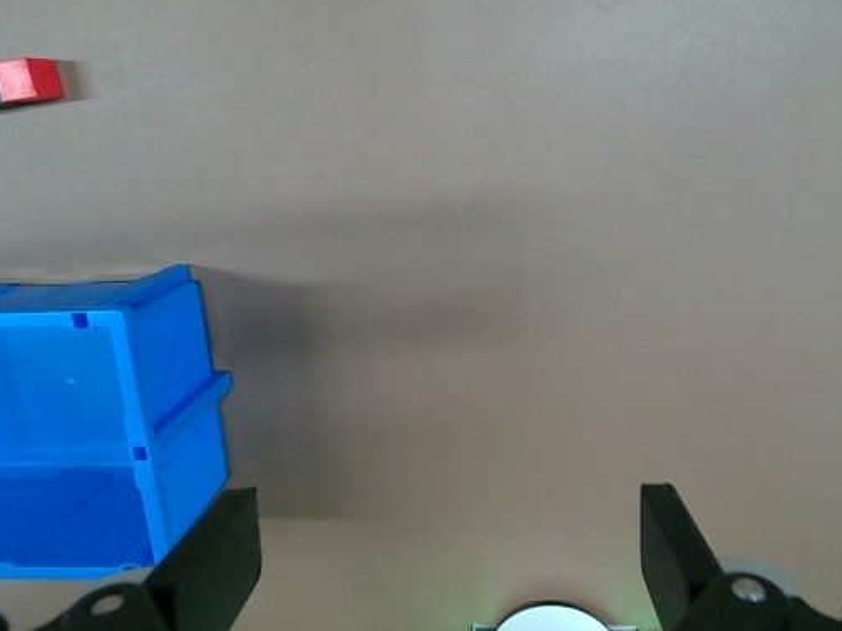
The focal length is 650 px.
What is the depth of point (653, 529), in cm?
13.5
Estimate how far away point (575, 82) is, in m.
0.572
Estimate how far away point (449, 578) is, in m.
0.712
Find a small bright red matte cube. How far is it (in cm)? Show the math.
Position in the image: (25, 79)
Edge pixels: (24, 57), (30, 102)
Apparent size = √((30 − 24)² + (102 − 57)²) = 45 px
Physical size ≈ 3.9 cm
Distance from the camera = focal length × physical size ÷ apparent size = 650 × 3.9 ÷ 45 = 56.3 cm
